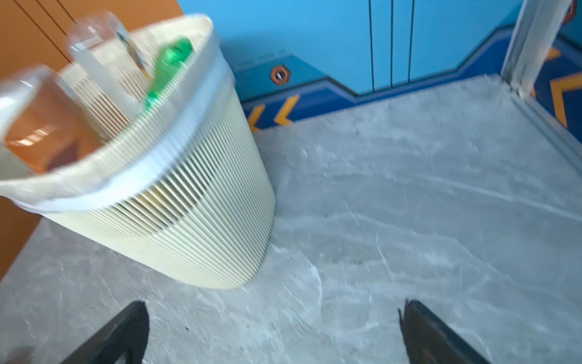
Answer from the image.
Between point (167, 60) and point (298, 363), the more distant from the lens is point (298, 363).
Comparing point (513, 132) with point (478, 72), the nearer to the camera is point (513, 132).
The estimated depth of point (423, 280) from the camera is 35.6 cm.
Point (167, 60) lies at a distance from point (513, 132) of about 52.8 cm.
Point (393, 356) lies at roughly 32.0 cm from the camera.
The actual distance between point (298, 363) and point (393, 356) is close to 11.4 cm.
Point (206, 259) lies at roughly 32.1 cm from the camera.
